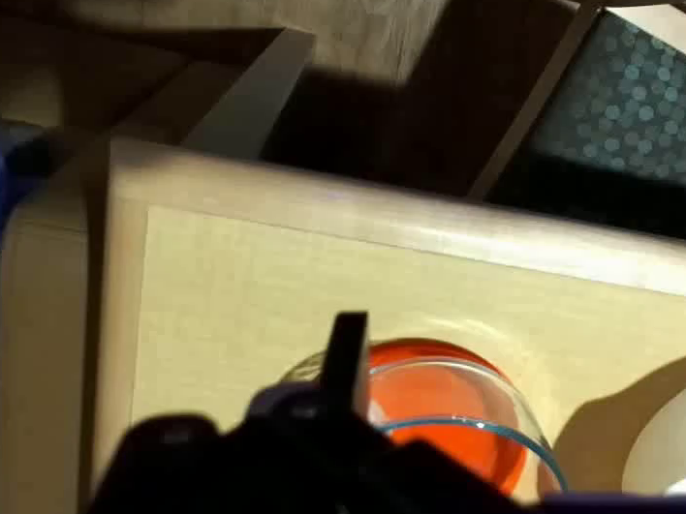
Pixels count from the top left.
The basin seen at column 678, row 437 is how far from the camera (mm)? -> about 402 mm
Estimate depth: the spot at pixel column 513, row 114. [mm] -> about 1165 mm
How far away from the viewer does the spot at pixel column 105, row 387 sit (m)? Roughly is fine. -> about 0.45 m
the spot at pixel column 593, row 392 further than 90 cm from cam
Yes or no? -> no
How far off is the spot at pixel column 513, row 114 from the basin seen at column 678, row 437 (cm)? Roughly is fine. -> about 84 cm
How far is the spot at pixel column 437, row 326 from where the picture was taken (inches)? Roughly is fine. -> about 17 in
